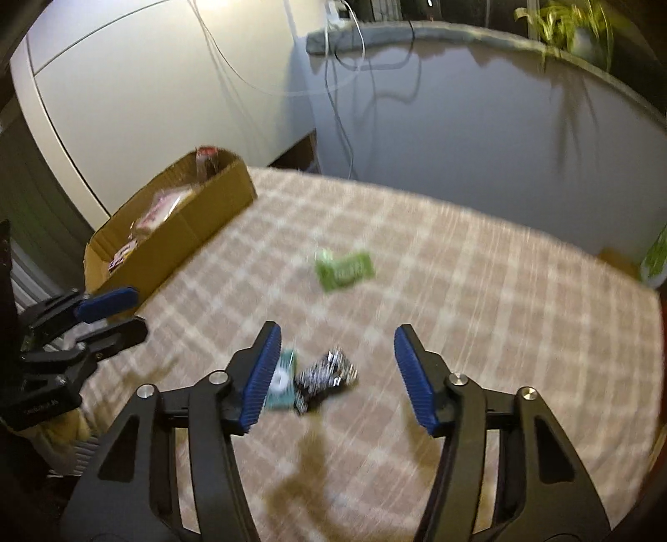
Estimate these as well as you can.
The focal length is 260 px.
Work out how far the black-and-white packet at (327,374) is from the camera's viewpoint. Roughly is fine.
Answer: About 17 centimetres.
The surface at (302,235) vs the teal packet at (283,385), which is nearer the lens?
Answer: The teal packet at (283,385).
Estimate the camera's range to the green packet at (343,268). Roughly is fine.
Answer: About 22 centimetres.
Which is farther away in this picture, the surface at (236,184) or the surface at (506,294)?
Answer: The surface at (236,184).
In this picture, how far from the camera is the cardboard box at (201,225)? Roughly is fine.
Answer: About 28 centimetres.
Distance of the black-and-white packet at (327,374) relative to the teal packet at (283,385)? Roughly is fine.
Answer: About 4 centimetres.
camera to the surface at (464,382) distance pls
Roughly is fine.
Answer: About 7 centimetres.
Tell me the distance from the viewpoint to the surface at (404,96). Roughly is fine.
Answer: About 53 centimetres.
